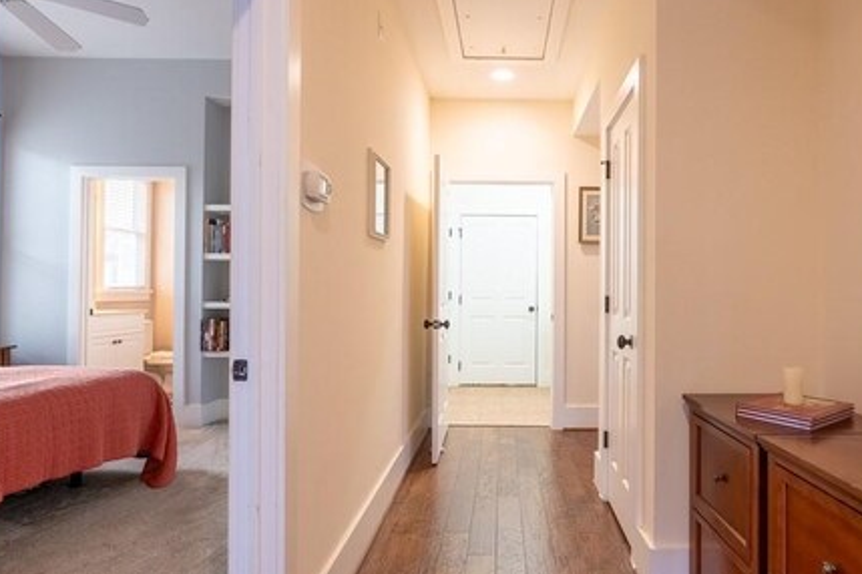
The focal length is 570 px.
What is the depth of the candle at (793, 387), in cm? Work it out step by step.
Edge pixels: (793, 366), (793, 405)
Actual size ≈ 11.2 cm
Size in the image = 405 - 366 = 39 px
Depth = focal length × actual size / size in the image = 570 × 11.2 / 39 = 163.7 cm
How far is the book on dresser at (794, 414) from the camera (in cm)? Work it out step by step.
Edge pixels: (735, 409), (853, 417)
Actual size ≈ 32.0 cm
Size in the image = √((853 - 735)² + (417 - 409)²) = 118 px
Depth = focal length × actual size / size in the image = 570 × 32.0 / 118 = 154.6 cm
